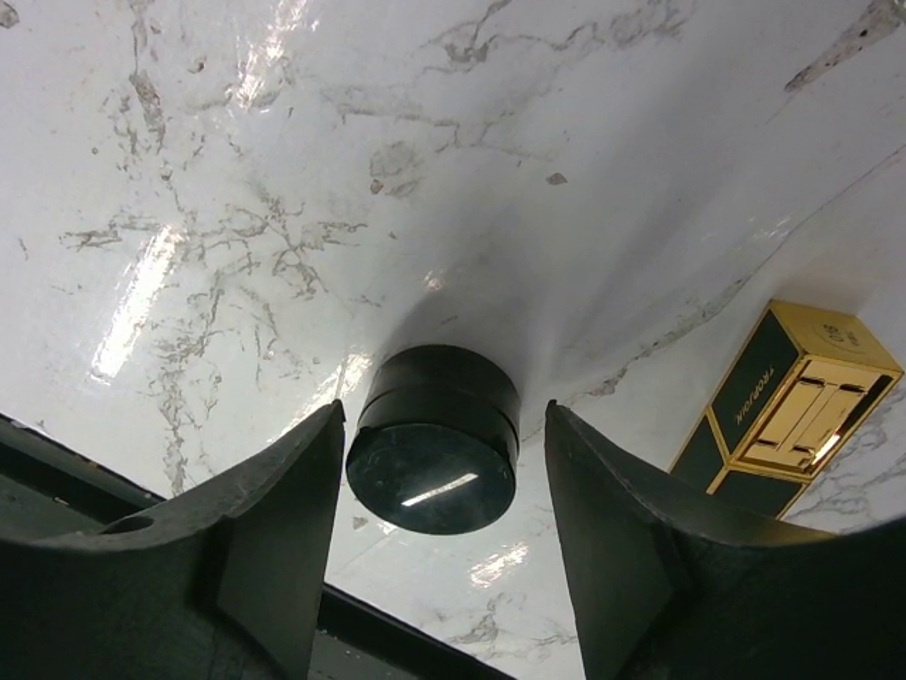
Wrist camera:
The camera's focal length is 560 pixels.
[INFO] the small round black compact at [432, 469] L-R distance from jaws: Left: 0.1 inches
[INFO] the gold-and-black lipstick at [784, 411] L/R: Right
